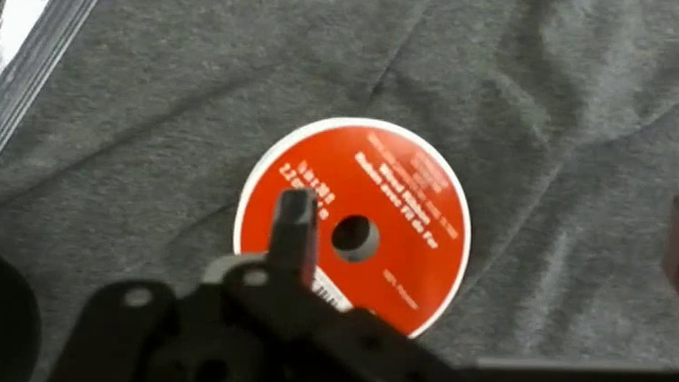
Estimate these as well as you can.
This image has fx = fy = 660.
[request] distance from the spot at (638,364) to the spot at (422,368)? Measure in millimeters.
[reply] 274
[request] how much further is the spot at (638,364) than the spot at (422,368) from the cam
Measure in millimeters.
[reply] 231
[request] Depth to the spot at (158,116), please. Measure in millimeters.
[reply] 288
